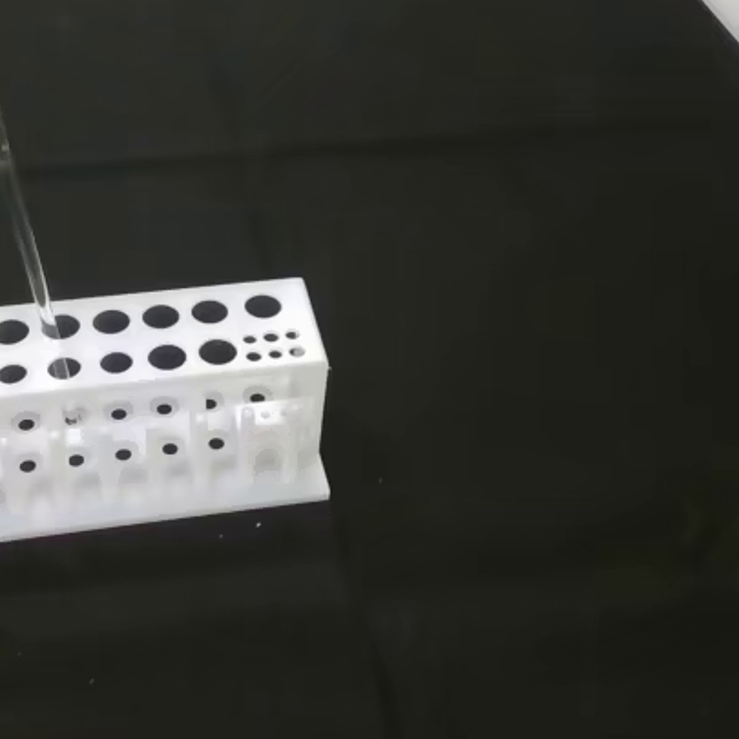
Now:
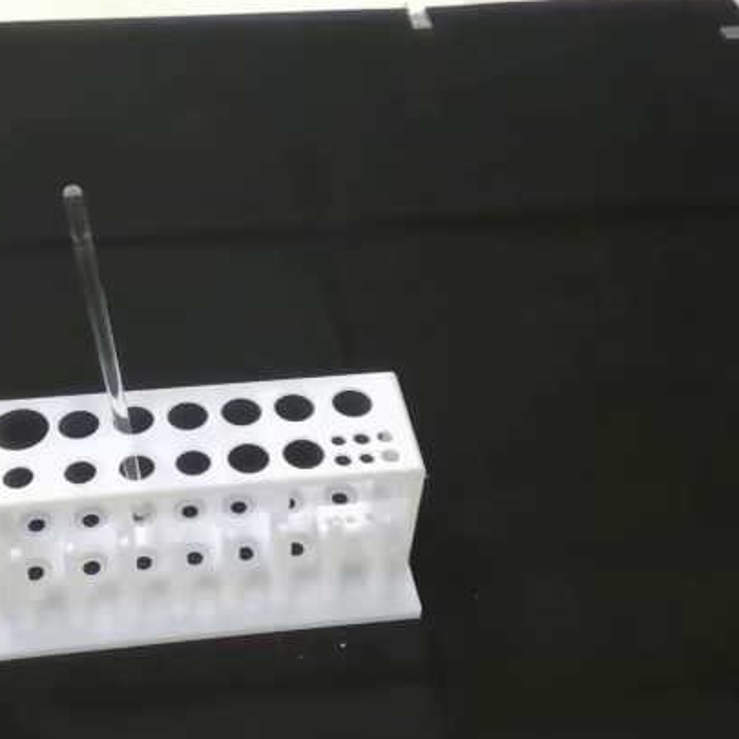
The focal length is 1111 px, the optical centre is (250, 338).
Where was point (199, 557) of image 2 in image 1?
[127, 454]
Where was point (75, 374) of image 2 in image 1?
[7, 294]
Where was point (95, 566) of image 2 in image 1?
[31, 464]
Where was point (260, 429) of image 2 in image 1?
[177, 331]
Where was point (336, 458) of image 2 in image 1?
[247, 355]
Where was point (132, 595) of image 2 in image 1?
[65, 488]
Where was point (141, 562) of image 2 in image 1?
[73, 460]
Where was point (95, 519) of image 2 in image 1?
[30, 423]
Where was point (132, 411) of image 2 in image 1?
[59, 319]
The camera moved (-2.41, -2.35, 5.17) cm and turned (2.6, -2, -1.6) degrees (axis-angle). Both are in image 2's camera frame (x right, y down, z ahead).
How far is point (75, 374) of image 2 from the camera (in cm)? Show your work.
Match in image 1: (7, 294)
Lens distortion: small
Without the rotation = (7, 294) rotated by (-2.6, 2, 1.6) degrees = (48, 338)
Parallax in y = 338 − 374 = -36 px
Pixels from centre = 338 − 338 = 0 px
Depth = (focal length × move down − pixels from centre × move ahead) / parallax = (1111 × (-2.35) − 0 × 5.17) / (-36) = (-2610.85 − 0) / (-36) = -2610.85 / (-36) = 72.5 cm
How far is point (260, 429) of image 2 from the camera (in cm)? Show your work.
Match in image 1: (177, 331)
Lens distortion: small
Without the rotation = (177, 331) rotated by (-2.6, 2, 1.6) degrees = (215, 380)
Parallax in y = 380 − 429 = -49 px
Pixels from centre = 380 − 338 = 42 px
Depth = (focal length × move down − pixels from centre × move ahead) / parallax = (1111 × (-2.35) − 42 × 5.17) / (-49) = (-2610.85 − 217.14) / (-49) = -2827.99 / (-49) = 57.7 cm
